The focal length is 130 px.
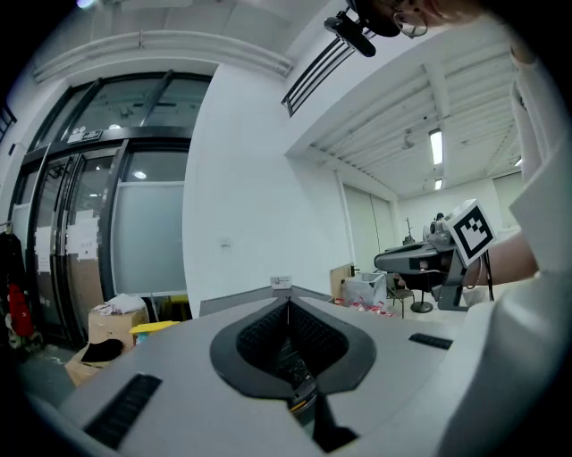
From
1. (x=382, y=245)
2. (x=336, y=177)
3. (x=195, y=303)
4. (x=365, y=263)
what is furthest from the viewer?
(x=382, y=245)

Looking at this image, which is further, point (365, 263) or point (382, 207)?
point (382, 207)

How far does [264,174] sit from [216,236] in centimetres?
91.4

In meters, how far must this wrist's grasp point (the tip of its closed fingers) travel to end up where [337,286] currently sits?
2.110

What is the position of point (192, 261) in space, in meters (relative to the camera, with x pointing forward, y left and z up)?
(1.021, 0.823, -0.282)

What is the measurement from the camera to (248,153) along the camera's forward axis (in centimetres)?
147.9

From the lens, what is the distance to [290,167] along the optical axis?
70.76 inches

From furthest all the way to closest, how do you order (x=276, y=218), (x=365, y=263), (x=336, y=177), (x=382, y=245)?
(x=382, y=245) > (x=365, y=263) > (x=336, y=177) > (x=276, y=218)

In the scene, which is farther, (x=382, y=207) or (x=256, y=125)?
(x=382, y=207)

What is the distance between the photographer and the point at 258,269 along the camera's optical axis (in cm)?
134.6

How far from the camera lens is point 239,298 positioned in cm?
76.1

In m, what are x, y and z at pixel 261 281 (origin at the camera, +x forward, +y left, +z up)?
(1.336, 0.265, -0.541)

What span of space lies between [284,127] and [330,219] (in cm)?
160.9

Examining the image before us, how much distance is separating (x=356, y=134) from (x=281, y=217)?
1759 millimetres

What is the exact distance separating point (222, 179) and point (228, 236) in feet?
1.939

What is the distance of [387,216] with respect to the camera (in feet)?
14.013

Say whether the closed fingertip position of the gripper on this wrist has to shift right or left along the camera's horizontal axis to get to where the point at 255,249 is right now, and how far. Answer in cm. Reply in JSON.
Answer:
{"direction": "left", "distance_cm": 33.5}

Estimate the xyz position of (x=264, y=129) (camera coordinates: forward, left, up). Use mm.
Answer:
(1654, 326, 1436)

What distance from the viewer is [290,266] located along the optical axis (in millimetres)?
1548

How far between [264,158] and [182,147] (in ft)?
3.717

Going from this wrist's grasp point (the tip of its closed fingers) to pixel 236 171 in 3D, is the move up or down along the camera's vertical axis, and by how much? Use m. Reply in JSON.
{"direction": "up", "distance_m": 0.695}

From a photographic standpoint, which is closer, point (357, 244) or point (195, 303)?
point (195, 303)

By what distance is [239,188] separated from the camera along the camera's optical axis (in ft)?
4.473

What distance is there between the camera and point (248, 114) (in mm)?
1549

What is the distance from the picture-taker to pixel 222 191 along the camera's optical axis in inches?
49.69

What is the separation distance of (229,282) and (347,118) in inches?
95.76

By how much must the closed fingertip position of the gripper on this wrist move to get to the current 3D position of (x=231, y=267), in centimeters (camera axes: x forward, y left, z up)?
(109.9, 53.3, -30.6)
